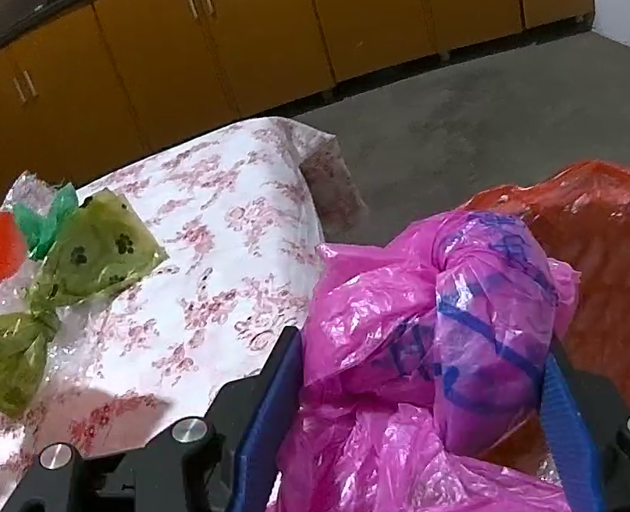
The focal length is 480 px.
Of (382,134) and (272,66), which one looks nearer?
(382,134)

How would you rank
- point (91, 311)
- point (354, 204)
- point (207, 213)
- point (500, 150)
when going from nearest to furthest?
point (91, 311) < point (207, 213) < point (354, 204) < point (500, 150)

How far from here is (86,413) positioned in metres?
0.277

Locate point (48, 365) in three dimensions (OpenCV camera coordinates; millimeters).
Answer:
(-204, 84, 318)

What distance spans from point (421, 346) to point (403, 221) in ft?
3.427

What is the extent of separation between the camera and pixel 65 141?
1.674 m

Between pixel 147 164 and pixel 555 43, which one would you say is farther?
pixel 555 43

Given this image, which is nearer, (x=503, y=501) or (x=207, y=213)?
(x=503, y=501)

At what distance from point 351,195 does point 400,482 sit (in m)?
0.604

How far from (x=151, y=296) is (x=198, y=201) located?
0.379 feet

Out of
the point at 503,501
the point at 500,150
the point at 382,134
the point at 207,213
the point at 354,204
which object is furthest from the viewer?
the point at 382,134

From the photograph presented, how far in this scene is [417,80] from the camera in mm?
1710

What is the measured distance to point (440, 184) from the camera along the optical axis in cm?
118.8

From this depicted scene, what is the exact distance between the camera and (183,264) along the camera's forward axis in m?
0.364

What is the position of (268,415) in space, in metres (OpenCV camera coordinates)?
(-0.010, 0.031, 0.091)

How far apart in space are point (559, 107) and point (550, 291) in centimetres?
145.0

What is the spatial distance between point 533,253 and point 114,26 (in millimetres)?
1747

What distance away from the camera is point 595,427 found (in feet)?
0.232

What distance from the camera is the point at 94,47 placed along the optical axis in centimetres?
148.6

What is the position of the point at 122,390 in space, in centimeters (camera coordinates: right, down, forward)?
(-12.5, 8.5, 28.3)

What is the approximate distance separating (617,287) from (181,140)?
5.572 feet

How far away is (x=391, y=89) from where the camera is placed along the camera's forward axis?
5.611ft

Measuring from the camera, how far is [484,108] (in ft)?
4.635
